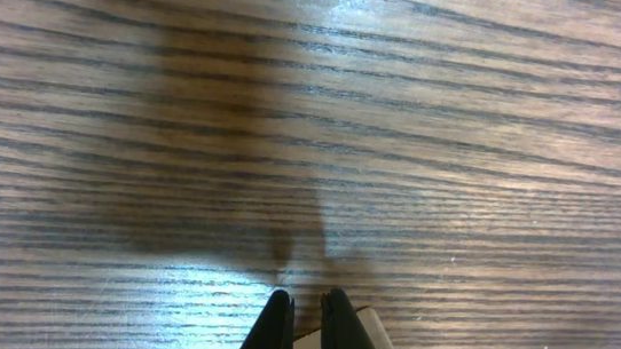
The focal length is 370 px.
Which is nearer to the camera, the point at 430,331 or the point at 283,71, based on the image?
the point at 283,71

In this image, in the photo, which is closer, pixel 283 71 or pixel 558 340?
pixel 283 71

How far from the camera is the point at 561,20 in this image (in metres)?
0.092

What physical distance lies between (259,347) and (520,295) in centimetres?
9.5

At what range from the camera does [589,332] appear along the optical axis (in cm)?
13.1

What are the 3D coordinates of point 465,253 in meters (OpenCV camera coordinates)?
(0.046, 0.023, 0.110)

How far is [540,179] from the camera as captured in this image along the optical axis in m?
0.106

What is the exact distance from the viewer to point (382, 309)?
0.369 feet

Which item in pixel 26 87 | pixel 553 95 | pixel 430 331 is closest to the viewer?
pixel 26 87

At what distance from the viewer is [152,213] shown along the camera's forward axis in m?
0.091

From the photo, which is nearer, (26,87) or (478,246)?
(26,87)

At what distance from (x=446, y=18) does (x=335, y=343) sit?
0.246ft

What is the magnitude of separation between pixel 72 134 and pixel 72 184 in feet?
0.040

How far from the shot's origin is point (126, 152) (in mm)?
85

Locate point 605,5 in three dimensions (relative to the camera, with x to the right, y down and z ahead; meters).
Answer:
(0.072, -0.042, 0.092)

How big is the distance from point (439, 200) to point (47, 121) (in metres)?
0.098

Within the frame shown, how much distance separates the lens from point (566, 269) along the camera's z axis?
0.391 feet

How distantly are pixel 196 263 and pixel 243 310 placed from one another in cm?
2.0

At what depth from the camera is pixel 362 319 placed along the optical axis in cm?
10.8

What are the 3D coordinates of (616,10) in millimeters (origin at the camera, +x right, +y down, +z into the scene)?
(76, -41, 93)

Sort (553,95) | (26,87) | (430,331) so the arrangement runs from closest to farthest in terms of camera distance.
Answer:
1. (26,87)
2. (553,95)
3. (430,331)

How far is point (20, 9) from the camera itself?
7.3 cm

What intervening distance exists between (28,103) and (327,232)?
75 mm
